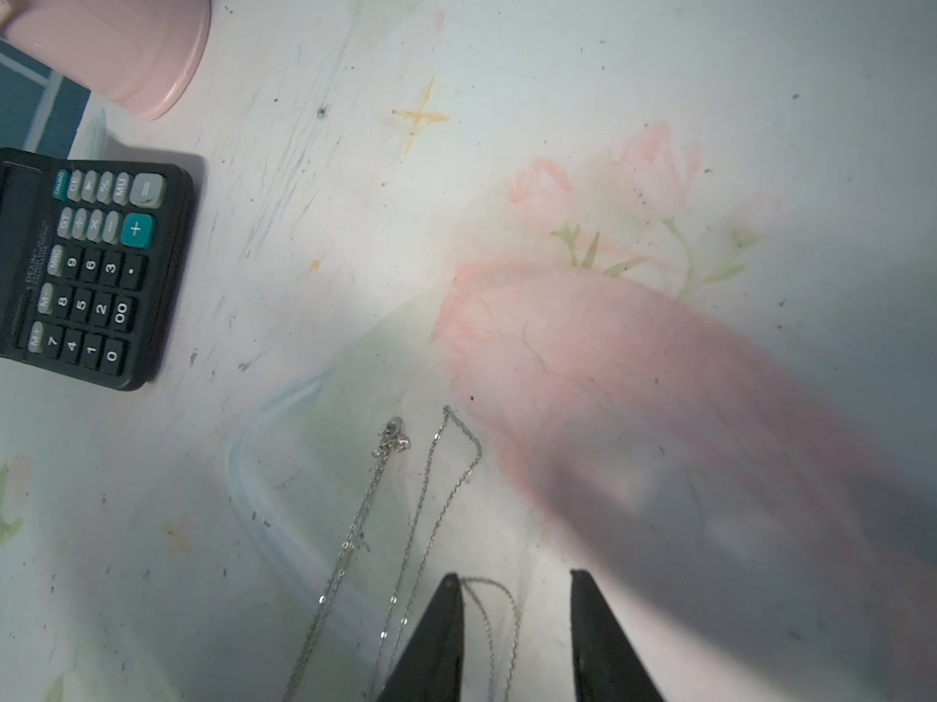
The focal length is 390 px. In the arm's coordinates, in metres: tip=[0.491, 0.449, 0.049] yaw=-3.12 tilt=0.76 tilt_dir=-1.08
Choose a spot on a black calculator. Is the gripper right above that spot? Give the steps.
Black calculator: at (72, 268)
Going straight down, the gripper lands at: (545, 559)
Gap right in the picture ~ -0.268 m
Gap up in the picture ~ 0.122 m
Picture right, in the arm's axes = (cos(yaw), sin(yaw)) = (cos(-3.12), sin(-3.12)) = (-1.000, -0.022)
Picture up, in the arm's axes = (-sin(yaw), cos(yaw)) = (0.022, -1.000)
Move = gap right * picture right + gap up * picture up = -0.268 * (-1.000, -0.022) + 0.122 * (0.022, -1.000) = (0.271, -0.116) m
New position = tip + move = (0.491, 0.449) + (0.271, -0.116) = (0.762, 0.333) m
Length of the move = sqrt(0.271**2 + (-0.116)**2) = 0.295 m
Lined up (within 0.02 m)? 0.295 >= 0.02, so no
